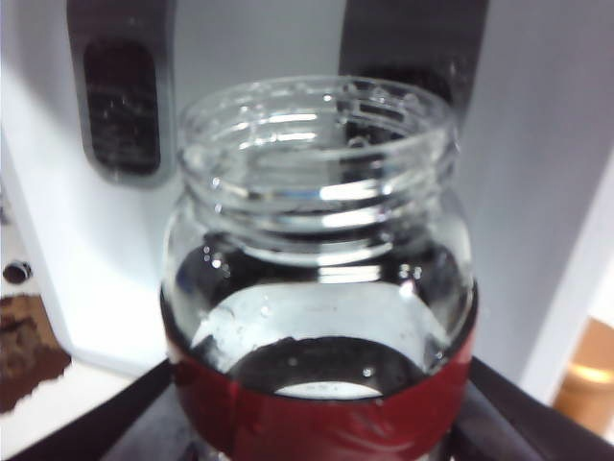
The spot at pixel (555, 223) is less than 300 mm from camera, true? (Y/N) Y.
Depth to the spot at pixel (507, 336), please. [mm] About 183 mm.
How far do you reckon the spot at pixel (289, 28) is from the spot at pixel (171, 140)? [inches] About 2.5 in.
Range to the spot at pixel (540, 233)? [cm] About 15.7 cm.
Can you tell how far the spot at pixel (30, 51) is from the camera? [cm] About 18.3 cm.
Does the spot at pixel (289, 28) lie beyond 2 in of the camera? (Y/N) Y.
